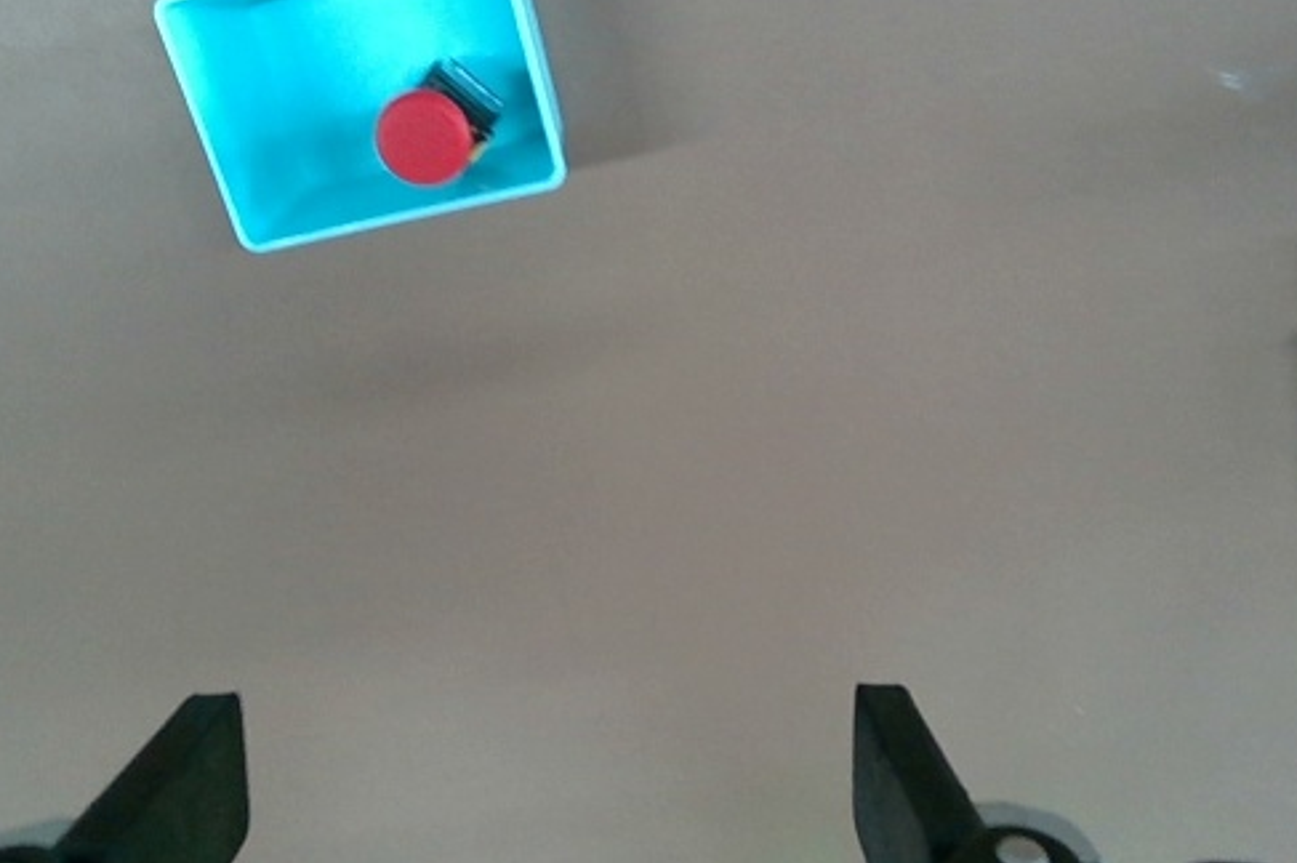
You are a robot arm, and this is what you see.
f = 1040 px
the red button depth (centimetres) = 41
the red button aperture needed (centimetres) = 4
